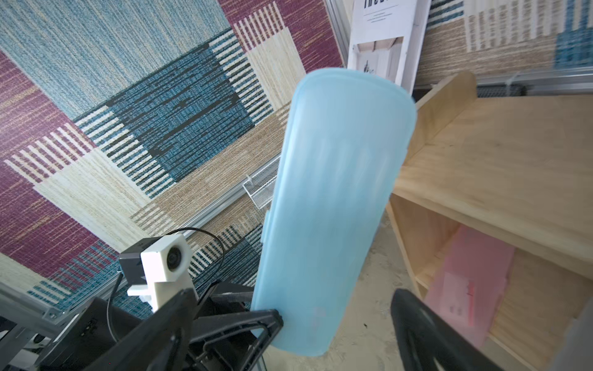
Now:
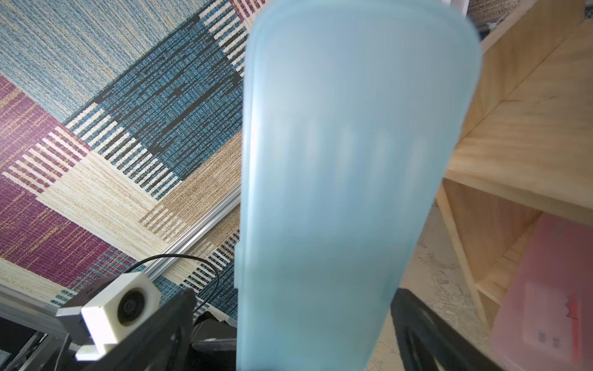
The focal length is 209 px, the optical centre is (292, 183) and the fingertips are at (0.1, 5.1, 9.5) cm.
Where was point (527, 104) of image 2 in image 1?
[438, 148]
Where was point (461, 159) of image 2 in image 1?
[400, 180]
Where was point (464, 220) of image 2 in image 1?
[404, 224]
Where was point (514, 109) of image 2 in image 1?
[431, 150]
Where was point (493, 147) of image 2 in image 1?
[417, 173]
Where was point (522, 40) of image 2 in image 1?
[437, 107]
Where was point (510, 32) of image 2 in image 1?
[430, 101]
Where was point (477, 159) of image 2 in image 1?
[407, 180]
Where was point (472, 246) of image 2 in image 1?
[411, 245]
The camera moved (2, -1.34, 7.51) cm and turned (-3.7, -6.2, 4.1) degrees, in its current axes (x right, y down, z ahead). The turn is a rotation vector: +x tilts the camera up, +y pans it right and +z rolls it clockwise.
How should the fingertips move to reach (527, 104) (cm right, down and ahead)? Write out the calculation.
In image 1: (438, 148)
Lens distortion: small
Without the rotation = (438, 148) rotated by (3.7, 6.2, -4.1) degrees = (473, 118)
Parallax in x = 473 − 527 = -54 px
Pixels from centre = 473 − 292 = 181 px
Depth = (focal length × move right − pixels from centre × move ahead) ÷ parallax = (209 × 2 − 181 × 7.51) ÷ (-54) = (418 − 1359.31) ÷ (-54) = -941.31 ÷ (-54) = 17.4 cm
Right of the camera ≈ 19.7 cm
Down from the camera ≈ -6.1 cm
Offset = (right, down, depth) − fingertips = (19.7, -6.1, 17.4) − (0.1, 5.1, 9.5) = (19.6, -11.2, 7.9) cm
Is that point where the fingertips would close? no
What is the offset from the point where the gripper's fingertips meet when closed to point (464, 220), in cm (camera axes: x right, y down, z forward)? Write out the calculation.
In image 1: (404, 224)
Lens distortion: small
Without the rotation = (404, 224) rotated by (3.7, 6.2, -4.1) degrees = (436, 203)
Parallax in x = 436 − 464 = -28 px
Pixels from centre = 436 − 292 = 144 px
Depth = (focal length × move right − pixels from centre × move ahead) ÷ parallax = (209 × 2 − 144 × 7.51) ÷ (-28) = (418 − 1081.44) ÷ (-28) = -663.44 ÷ (-28) = 23.7 cm
Right of the camera ≈ 19.6 cm
Down from the camera ≈ 3.9 cm
Offset = (right, down, depth) − fingertips = (19.6, 3.9, 23.7) − (0.1, 5.1, 9.5) = (19.5, -1.2, 14.2) cm
Is that point where the fingertips would close? no
